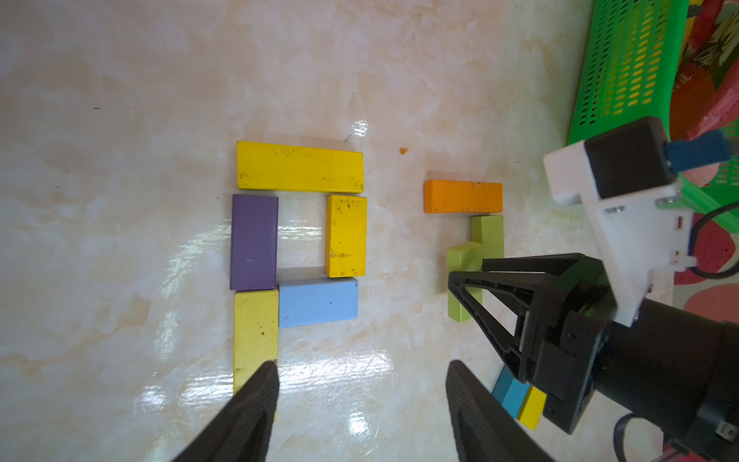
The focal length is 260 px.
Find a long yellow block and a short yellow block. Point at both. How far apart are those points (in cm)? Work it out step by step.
Long yellow block: at (299, 166), depth ≈ 18.5 cm
Short yellow block: at (345, 235), depth ≈ 20.0 cm
Gap across the image ≈ 5.7 cm
Depth gap = 20.0 − 18.5 = 1.5 cm
Distance = √(gap across the image² + depth gap²) = √(5.7² + 1.5²) = 5.9 cm
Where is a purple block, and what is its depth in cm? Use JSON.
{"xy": [254, 241], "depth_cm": 17.5}
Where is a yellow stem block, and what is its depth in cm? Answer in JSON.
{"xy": [256, 328], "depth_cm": 17.8}
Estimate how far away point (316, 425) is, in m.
0.21
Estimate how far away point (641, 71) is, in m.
0.25
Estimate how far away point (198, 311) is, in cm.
17.7
